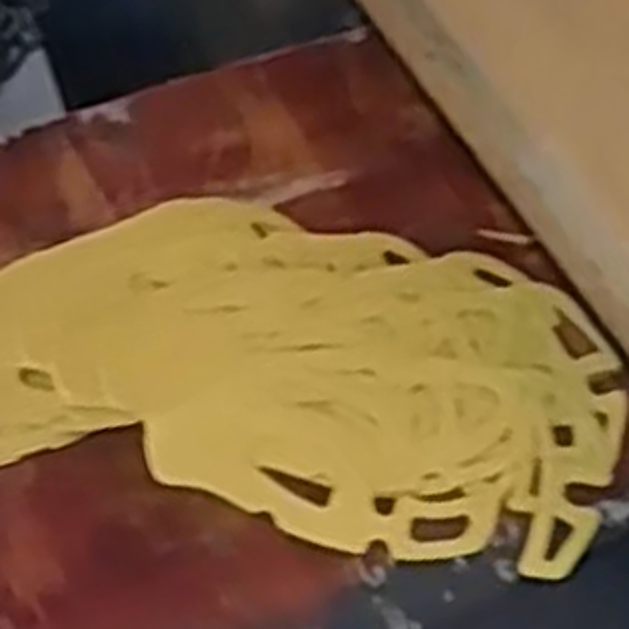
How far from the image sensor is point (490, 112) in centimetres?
70.1

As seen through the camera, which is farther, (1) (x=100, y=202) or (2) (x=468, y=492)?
(1) (x=100, y=202)

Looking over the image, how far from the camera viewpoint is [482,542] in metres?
0.653

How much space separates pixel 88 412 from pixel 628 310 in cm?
26.0

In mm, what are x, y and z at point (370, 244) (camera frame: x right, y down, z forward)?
(31, -39, 743)

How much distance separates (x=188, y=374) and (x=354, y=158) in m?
0.207

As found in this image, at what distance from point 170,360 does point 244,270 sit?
0.260ft

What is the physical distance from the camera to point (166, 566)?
631mm

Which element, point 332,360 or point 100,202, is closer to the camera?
point 332,360

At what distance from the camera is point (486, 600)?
0.636 m

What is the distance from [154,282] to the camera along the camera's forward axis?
0.689m

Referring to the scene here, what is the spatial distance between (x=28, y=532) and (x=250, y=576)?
4.18 inches

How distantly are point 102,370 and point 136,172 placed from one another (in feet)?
0.509

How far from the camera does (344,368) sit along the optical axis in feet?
2.216

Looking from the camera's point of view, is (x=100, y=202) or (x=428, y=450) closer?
(x=428, y=450)

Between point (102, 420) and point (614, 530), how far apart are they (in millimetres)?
252

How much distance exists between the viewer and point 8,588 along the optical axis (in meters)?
0.616

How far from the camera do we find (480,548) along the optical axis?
2.139 ft

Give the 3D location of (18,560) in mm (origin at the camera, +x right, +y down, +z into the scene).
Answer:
(-137, 113, 624)

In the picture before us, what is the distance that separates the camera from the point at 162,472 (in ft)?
2.043

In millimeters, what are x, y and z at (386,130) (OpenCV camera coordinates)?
(43, -110, 799)
